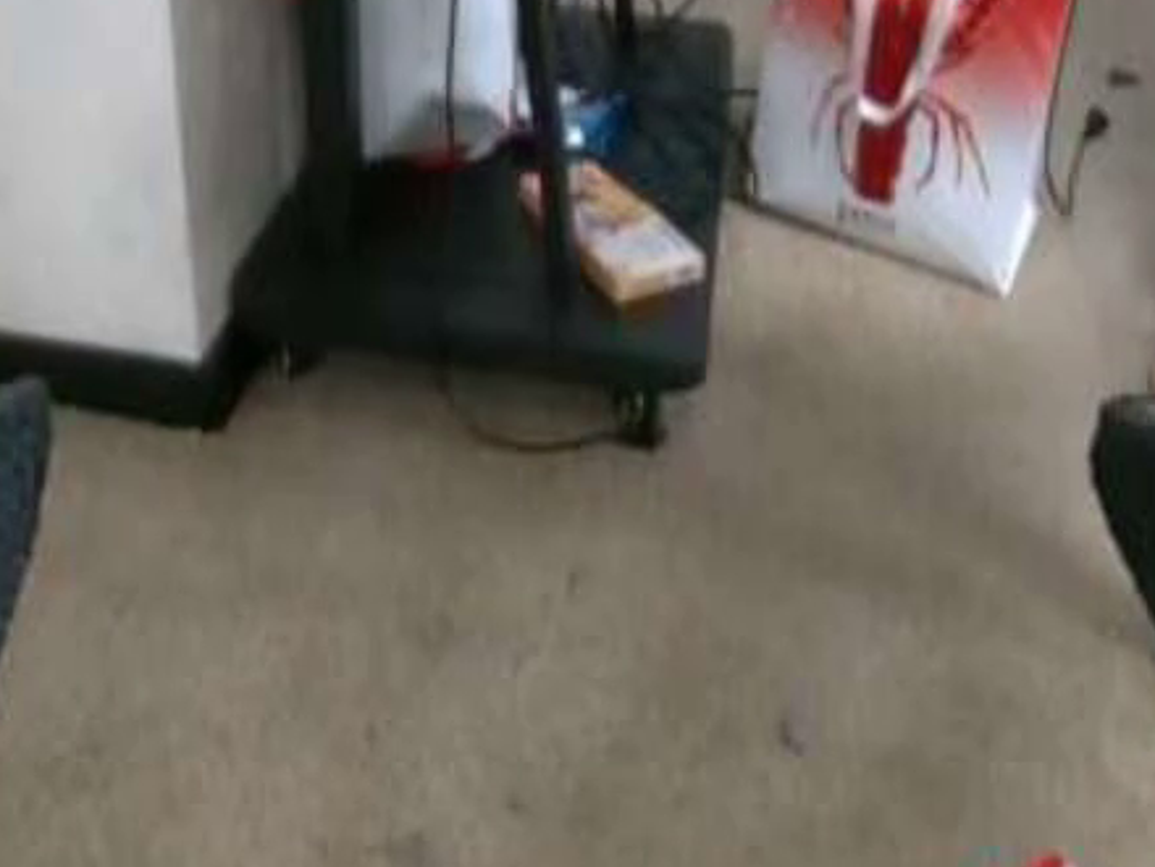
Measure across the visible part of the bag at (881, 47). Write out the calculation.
Physical size ≈ 27.7 cm
Edges: (772, 28), (1056, 79)
Apparent size = √((1056 - 772)² + (79 - 28)²) = 289 px
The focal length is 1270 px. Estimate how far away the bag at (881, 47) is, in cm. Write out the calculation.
Depth = focal length × physical size / apparent size = 1270 × 27.7 / 289 = 121.7 cm
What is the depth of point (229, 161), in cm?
109.1
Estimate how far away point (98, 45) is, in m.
0.987
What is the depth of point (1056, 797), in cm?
81.5
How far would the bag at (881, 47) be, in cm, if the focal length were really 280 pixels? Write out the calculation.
Depth = focal length × physical size / apparent size = 280 × 27.7 / 289 = 26.8 cm
